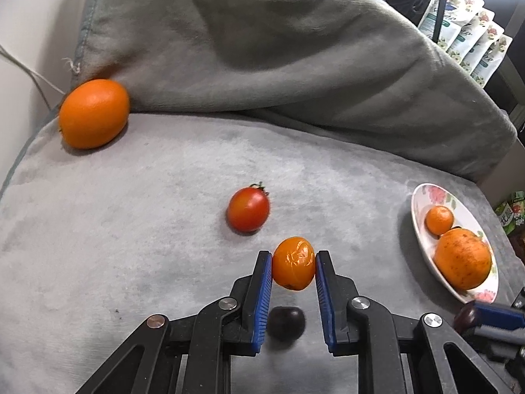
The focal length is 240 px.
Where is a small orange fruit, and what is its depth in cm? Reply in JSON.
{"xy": [293, 258], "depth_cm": 11.7}
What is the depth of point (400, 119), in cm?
31.6
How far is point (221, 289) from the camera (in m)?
0.143
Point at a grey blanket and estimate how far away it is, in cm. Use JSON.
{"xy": [198, 25], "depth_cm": 18.8}
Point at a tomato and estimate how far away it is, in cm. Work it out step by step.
Position in the image: (250, 205)
Opposite edges: (227, 218), (268, 201)
Size in the image = sqrt((268 - 227)^2 + (218 - 201)^2) = 44 px
True size: about 3.3 cm
Distance = focal length * true size / size in the image = 240 * 3.3 / 44 = 18.0 cm
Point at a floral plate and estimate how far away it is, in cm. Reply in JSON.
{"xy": [427, 195], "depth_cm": 27.9}
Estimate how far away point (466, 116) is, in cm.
33.4
